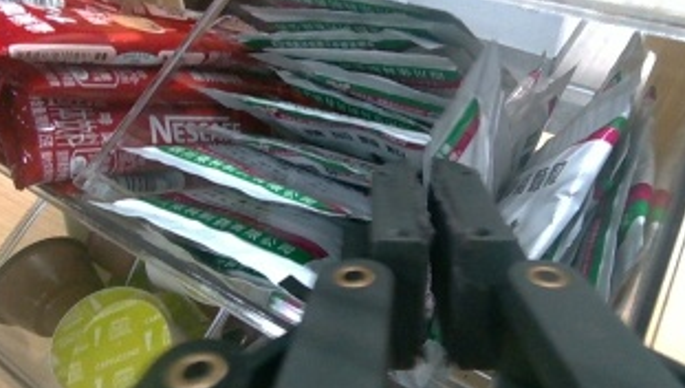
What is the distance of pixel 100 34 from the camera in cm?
12.3

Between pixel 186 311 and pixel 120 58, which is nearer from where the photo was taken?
pixel 120 58

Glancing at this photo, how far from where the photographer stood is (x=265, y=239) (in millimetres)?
114

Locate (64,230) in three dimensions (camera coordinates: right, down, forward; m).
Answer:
(-0.154, 0.020, 0.279)

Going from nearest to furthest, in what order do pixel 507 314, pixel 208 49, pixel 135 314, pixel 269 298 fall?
pixel 507 314 < pixel 269 298 < pixel 208 49 < pixel 135 314

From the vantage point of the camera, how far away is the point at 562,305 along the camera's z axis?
6.2cm

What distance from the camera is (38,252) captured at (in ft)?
0.851

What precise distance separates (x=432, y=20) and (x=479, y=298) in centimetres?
7.8

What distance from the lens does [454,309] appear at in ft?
0.241

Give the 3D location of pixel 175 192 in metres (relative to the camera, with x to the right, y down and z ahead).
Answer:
(-0.046, 0.000, 0.137)

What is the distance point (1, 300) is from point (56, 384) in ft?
0.199

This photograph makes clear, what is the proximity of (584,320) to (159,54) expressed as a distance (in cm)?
12.6

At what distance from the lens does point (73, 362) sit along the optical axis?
222 mm

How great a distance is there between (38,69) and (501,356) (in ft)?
0.383

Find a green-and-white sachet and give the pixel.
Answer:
(463, 122)

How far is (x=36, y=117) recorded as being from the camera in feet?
0.401

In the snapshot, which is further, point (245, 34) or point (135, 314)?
point (135, 314)

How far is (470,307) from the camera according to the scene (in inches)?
2.87
